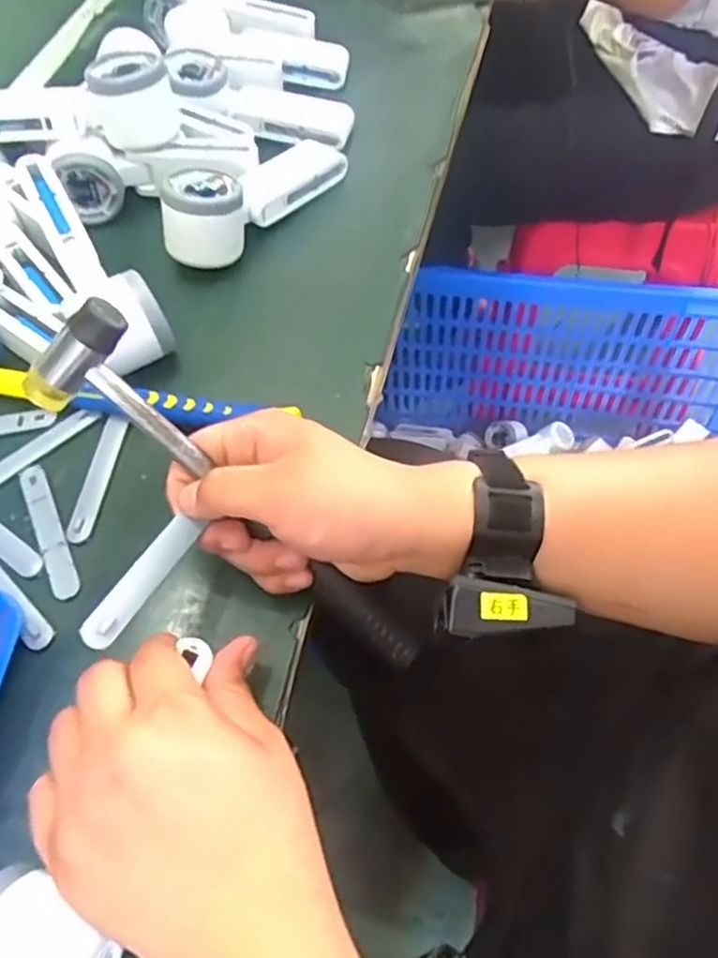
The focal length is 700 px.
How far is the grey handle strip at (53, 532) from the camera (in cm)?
41.9
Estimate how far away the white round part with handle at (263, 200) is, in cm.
53.3
